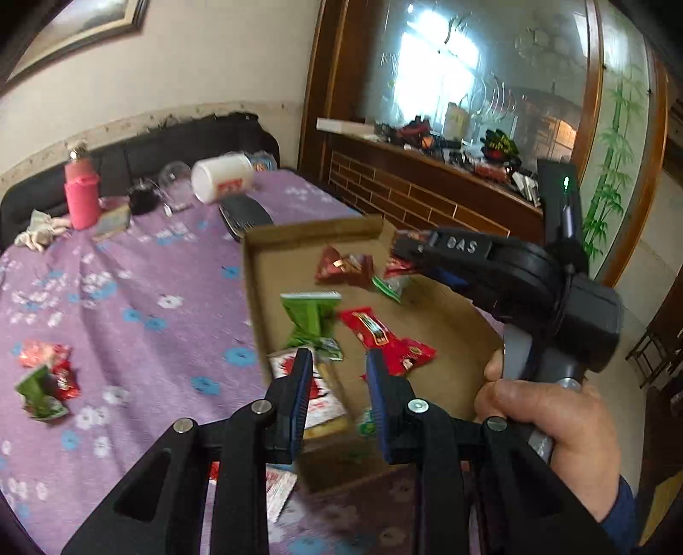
Point to a dark sofa, then give the depth in cm.
(192, 141), 111.9 cm
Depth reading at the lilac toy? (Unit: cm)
I don't see a lilac toy.
How far is the point at (307, 215) from the white tub at (222, 177)? (Unit: cm)
approx. 18.4 cm
